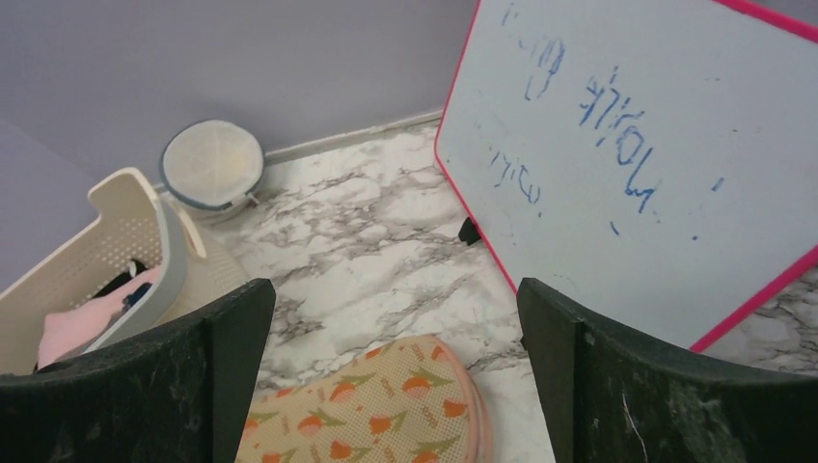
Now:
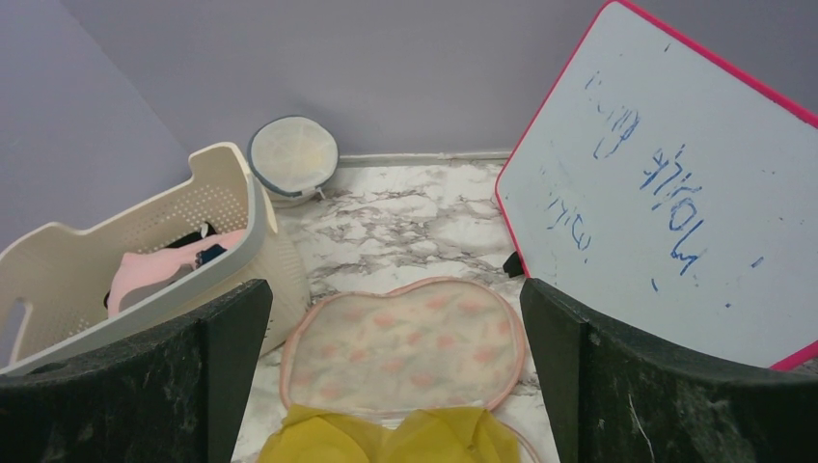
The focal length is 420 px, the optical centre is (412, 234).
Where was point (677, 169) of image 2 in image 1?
[614, 95]
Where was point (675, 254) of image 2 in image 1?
[630, 190]
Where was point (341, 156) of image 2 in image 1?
[268, 153]
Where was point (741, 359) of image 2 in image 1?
[719, 294]
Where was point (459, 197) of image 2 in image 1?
[400, 170]
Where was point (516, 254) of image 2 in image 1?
[469, 219]
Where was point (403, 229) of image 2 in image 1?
[348, 217]
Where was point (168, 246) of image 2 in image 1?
[95, 295]
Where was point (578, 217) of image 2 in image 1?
[523, 168]
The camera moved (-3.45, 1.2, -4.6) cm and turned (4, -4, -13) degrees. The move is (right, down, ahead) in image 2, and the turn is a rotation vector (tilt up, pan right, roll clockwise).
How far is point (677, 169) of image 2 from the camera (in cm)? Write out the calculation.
Match in image 1: (614, 95)
Lens distortion: small
Without the rotation = (614, 95) rotated by (-4, 4, 13) degrees = (671, 175)
Parallax in x = 671 - 677 = -6 px, too small to triangulate
Estimated depth ~ 35.4 cm
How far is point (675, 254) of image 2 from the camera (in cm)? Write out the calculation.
Match in image 1: (630, 190)
Lens distortion: small
Without the rotation = (630, 190) rotated by (-4, 4, 13) degrees = (669, 274)
Parallax in y = 274 - 254 = 20 px
Pixels from centre = 274 - 234 = 40 px
Depth = (focal length * move down - pixels from centre * move ahead) / parallax = (420 * 1.2 - 40 * (-4.6)) / 20 = (504 - (-184)) / 20 = 688 / 20 = 34.4 cm
